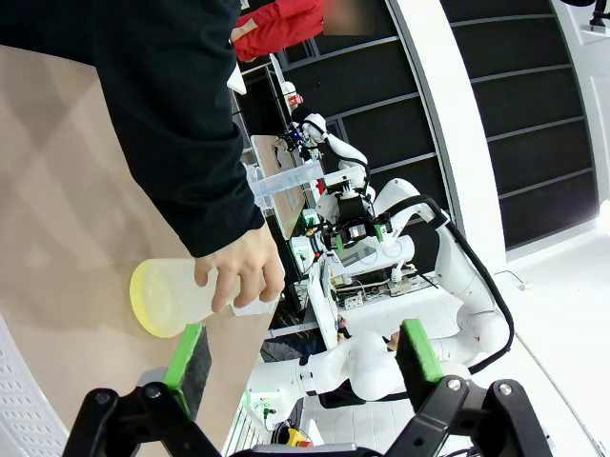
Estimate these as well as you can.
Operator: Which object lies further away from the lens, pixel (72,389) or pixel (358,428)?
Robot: Of pixel (72,389) and pixel (358,428), the one farther from the camera is pixel (358,428).
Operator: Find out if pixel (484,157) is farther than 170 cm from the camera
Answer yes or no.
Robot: Yes.
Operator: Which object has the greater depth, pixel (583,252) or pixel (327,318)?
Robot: From the camera's viewpoint, the farther of pixel (583,252) and pixel (327,318) is pixel (583,252).
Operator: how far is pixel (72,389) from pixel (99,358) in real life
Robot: A straight line from pixel (99,358) to pixel (72,389) would be 5 cm long.
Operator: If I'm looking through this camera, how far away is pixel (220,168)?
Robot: The distance between the lens and pixel (220,168) is 30 cm.
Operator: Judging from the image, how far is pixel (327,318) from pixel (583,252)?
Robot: Straight-line distance, pixel (327,318) to pixel (583,252): 383 cm.
